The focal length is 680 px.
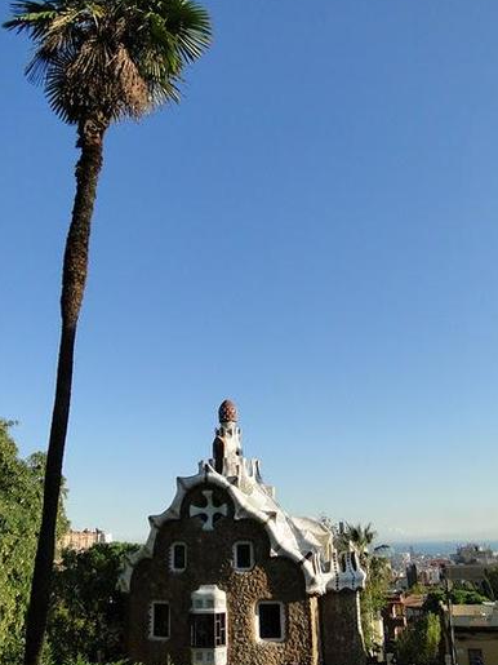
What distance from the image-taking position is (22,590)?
878 inches

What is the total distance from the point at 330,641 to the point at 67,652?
10221 millimetres

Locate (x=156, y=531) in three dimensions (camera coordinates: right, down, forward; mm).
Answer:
(-3546, 7630, 26484)

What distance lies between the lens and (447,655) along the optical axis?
40.7 m

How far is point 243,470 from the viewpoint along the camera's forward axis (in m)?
29.1

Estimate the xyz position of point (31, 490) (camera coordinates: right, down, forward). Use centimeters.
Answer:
(-777, 562, 2461)

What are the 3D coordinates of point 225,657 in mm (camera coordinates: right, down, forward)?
(-834, 11359, 24202)

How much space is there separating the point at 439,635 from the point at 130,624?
27043 mm

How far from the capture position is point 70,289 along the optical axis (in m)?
11.5

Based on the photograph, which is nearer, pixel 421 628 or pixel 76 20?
pixel 76 20

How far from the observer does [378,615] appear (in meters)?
45.6

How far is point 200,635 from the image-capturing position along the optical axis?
79.1ft

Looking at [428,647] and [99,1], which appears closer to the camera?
[99,1]

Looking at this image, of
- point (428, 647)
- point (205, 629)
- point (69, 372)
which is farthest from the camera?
point (428, 647)

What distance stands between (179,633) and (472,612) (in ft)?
83.9

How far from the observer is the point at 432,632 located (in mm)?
45295

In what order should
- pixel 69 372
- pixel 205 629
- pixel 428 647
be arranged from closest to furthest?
1. pixel 69 372
2. pixel 205 629
3. pixel 428 647

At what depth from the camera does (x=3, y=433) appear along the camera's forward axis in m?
25.2

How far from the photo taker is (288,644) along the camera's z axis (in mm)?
24091

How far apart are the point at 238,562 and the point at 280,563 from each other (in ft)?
5.20

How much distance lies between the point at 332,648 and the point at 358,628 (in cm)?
117

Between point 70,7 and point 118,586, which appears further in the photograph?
point 118,586

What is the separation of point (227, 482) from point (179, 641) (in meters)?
5.82
